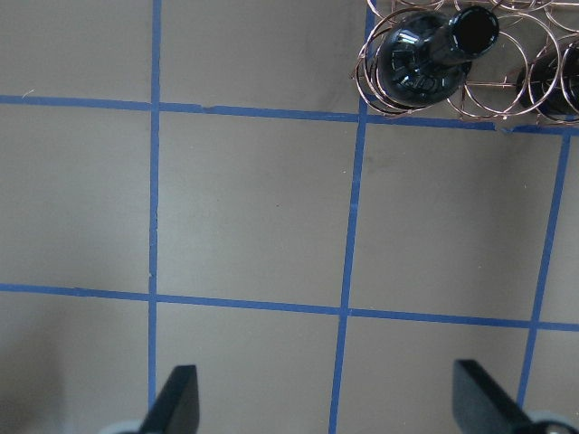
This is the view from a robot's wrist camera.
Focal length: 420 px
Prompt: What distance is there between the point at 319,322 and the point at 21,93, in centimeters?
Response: Roughly 46.0 centimeters in a straight line.

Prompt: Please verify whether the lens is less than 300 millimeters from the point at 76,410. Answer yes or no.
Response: no

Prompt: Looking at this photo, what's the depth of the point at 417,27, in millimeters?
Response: Estimated at 308 millimeters.

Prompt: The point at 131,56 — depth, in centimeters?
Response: About 48.7 centimeters.

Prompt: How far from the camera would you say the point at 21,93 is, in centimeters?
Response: 49.9 centimeters.

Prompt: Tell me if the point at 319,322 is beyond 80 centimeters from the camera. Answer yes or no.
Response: no

